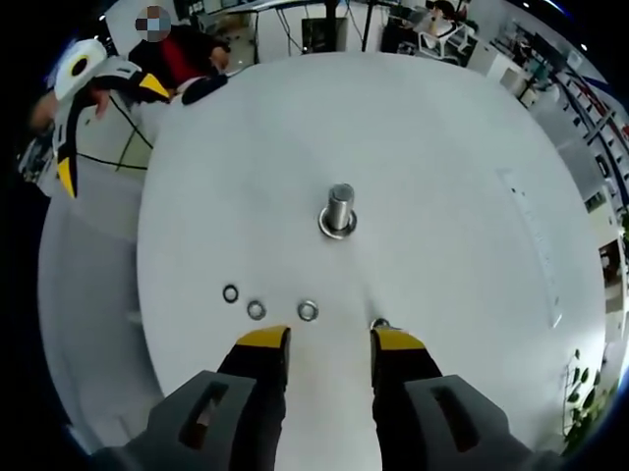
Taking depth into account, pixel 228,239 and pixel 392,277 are 17 cm apart.
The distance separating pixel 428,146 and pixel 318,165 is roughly 17 cm.
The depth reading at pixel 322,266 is 20 cm.
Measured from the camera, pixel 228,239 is 21 cm away.
